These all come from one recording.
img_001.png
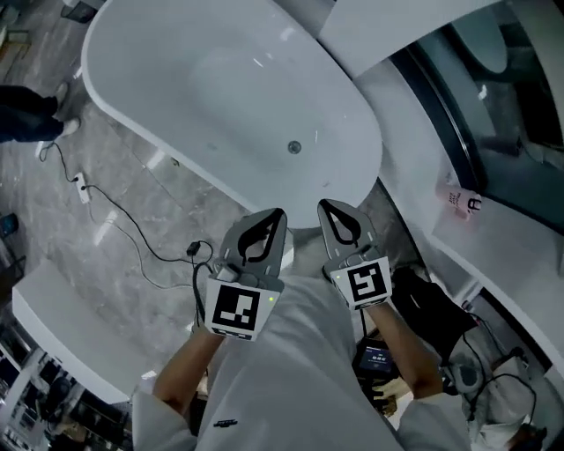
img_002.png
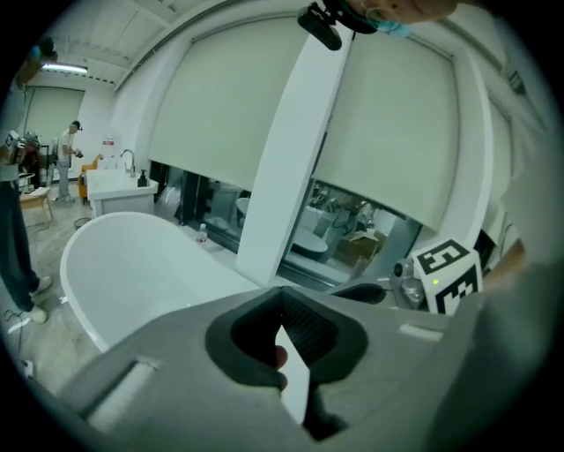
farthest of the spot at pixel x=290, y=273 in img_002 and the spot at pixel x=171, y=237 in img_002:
spot at pixel x=290, y=273 in img_002
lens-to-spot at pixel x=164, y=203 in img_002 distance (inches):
43.3
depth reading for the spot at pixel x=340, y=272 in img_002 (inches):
41.0
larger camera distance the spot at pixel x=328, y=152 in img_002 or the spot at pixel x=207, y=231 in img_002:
spot at pixel x=207, y=231 in img_002
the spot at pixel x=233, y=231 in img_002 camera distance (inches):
47.9
